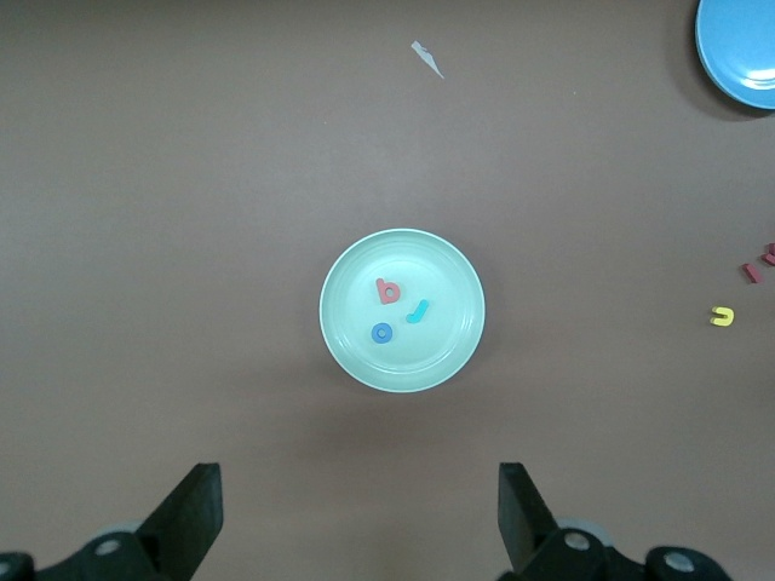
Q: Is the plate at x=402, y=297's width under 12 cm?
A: no
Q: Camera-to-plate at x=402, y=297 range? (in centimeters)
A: 57.8 cm
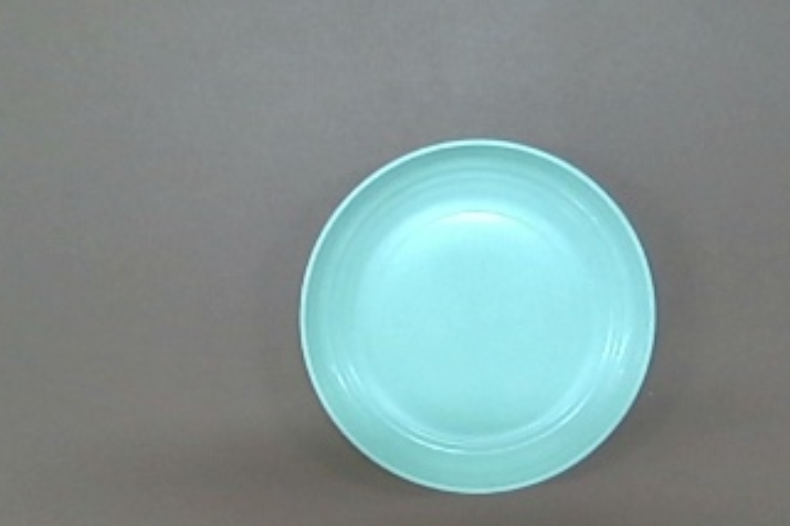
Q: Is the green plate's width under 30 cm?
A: yes
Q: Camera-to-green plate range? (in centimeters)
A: 55.2 cm
